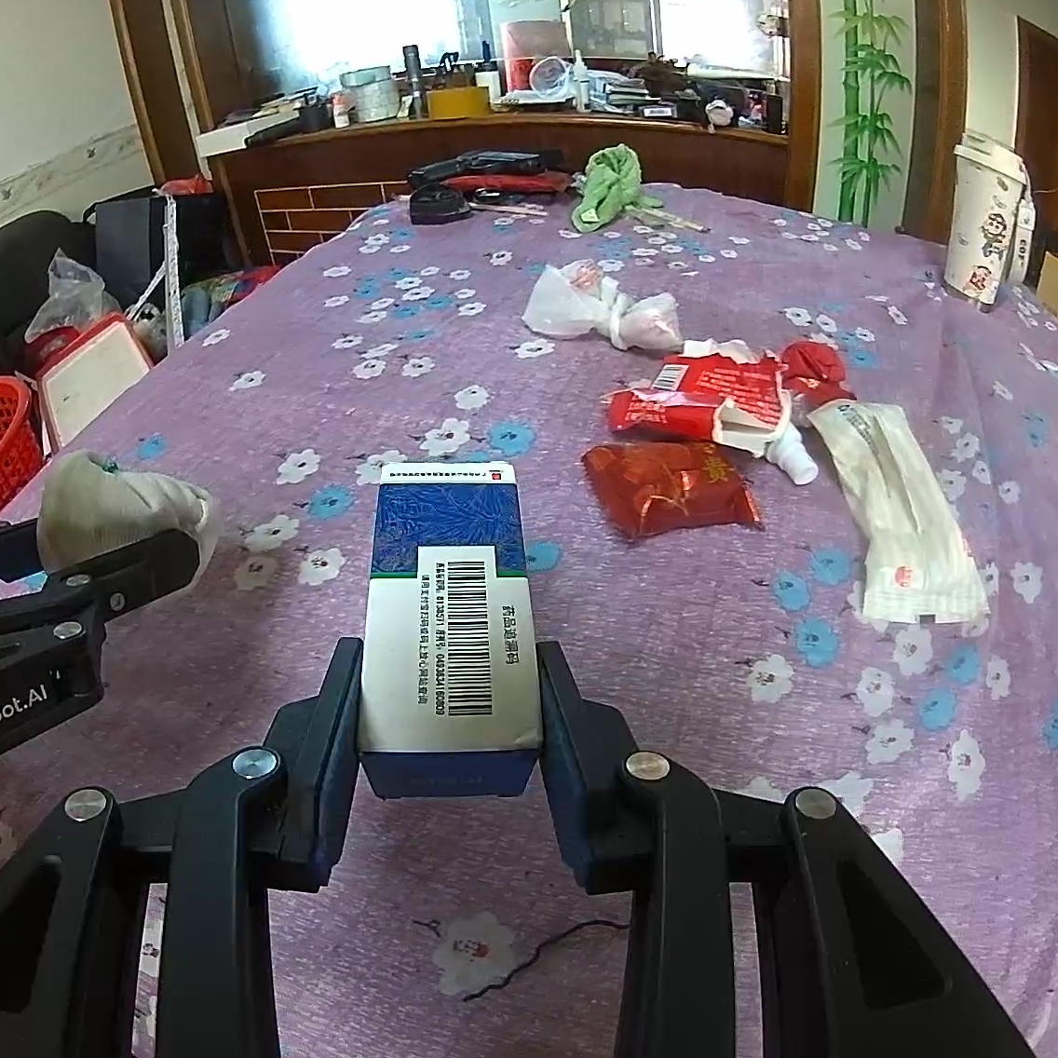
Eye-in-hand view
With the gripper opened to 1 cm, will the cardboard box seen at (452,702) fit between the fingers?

no

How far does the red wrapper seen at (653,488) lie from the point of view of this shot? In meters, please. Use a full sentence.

From the viewpoint of this photo, the red wrapper seen at (653,488) is 0.212 m away.

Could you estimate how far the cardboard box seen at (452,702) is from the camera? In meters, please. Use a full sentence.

The depth of the cardboard box seen at (452,702) is 0.102 m.

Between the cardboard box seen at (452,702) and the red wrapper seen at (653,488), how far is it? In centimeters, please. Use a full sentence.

The cardboard box seen at (452,702) lies at a distance from the red wrapper seen at (653,488) of about 14.3 cm.

